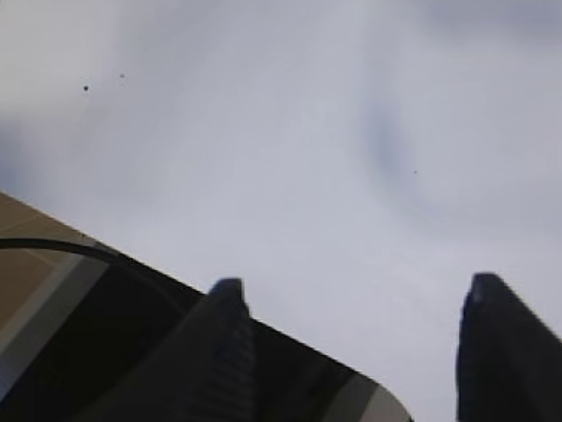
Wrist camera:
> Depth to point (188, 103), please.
From where the picture was taken, point (188, 103) is about 35.6 cm away.
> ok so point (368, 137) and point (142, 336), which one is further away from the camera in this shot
Depth comparison of point (368, 137) and point (142, 336): the farther is point (142, 336).
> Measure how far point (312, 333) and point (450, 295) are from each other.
From point (312, 333) to point (450, 295) it is 7.0 cm.
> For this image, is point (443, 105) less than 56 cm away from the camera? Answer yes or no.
Yes
